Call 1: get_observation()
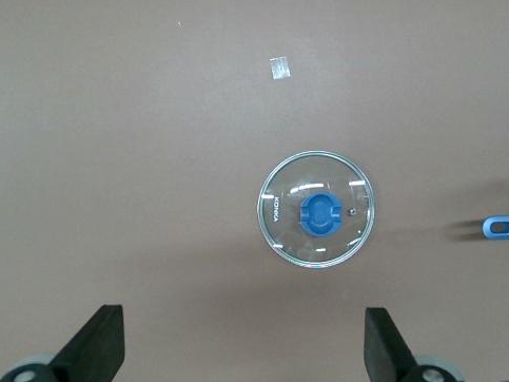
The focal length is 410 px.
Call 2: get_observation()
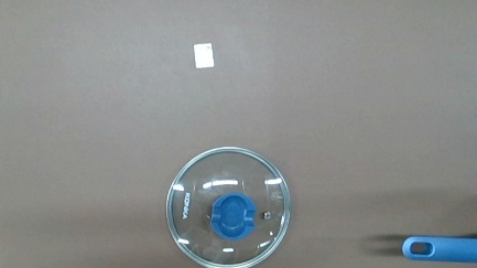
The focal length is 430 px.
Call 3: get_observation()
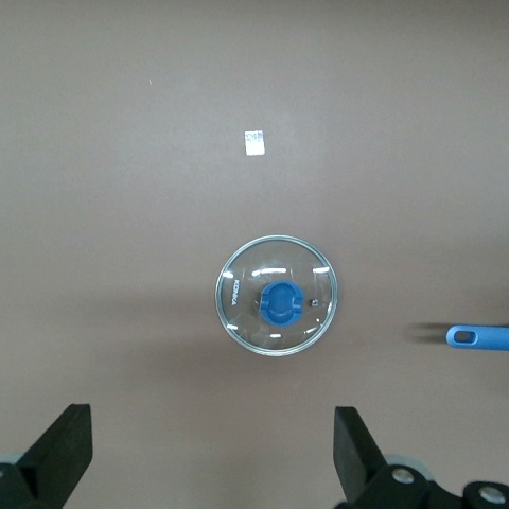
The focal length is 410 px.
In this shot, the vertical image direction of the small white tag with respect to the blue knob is up.
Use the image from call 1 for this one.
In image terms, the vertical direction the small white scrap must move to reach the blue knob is down.
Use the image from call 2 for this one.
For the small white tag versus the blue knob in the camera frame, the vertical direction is up.
